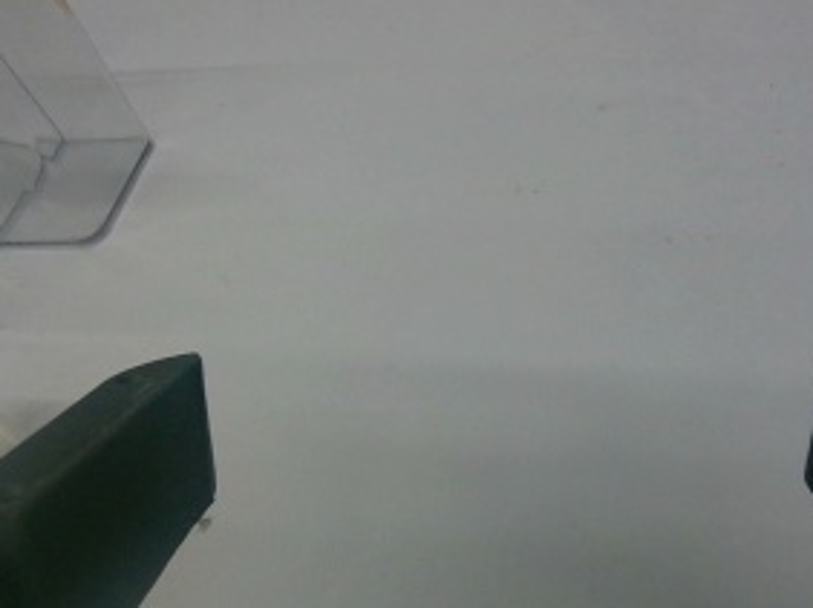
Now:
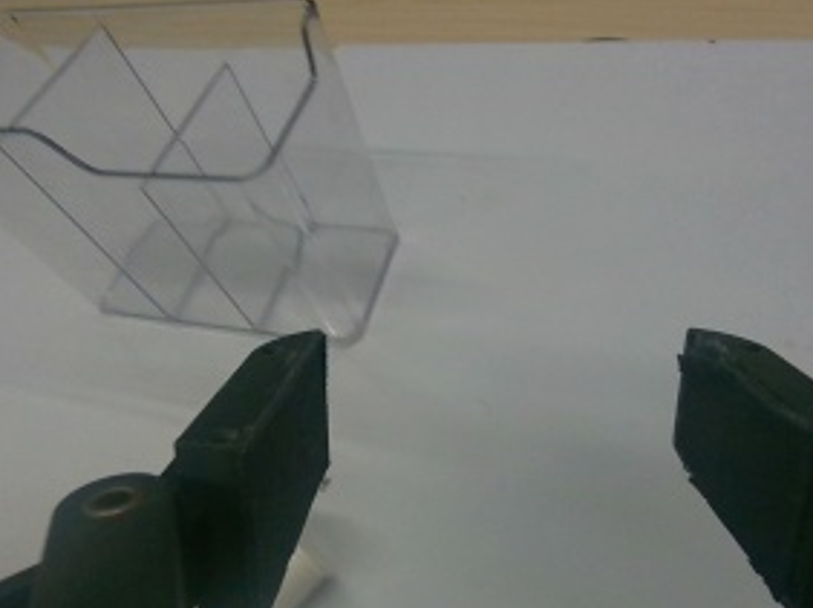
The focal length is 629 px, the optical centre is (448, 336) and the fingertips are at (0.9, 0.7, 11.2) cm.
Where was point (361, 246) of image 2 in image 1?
[111, 155]
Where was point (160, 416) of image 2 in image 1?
out of view
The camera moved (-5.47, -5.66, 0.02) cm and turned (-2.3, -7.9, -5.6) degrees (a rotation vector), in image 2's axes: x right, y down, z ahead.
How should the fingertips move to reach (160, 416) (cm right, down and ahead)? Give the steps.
In image 1: out of view, so can't triangulate
Depth by eye ≈ 23.8 cm
Right of the camera = (x - centre x) * depth / focal length = (160 - 448) * 23.8 / 629 = -10.9 cm
Down from the camera = (y - centre y) * depth / focal length = (416 - 336) * 23.8 / 629 = 3.0 cm
Offset = (right, down, depth) - fingertips = (-10.9, 3.0, 23.8) - (0.9, 0.7, 11.2) = (-11.8, 2.3, 12.6) cm
Between the fingers? no
